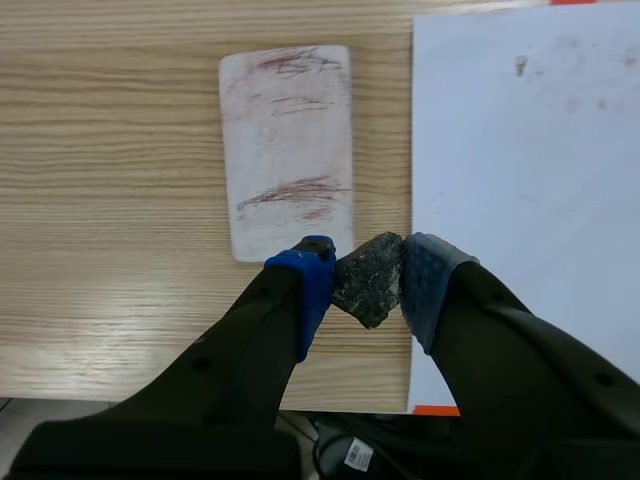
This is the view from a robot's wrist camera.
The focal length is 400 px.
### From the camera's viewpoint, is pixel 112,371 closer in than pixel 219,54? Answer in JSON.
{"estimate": false}

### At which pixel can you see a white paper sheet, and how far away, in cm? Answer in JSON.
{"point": [530, 180], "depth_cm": 19}

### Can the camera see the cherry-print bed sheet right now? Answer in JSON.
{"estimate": false}

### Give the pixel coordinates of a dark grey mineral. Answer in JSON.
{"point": [367, 291]}

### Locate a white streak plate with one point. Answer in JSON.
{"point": [287, 149]}

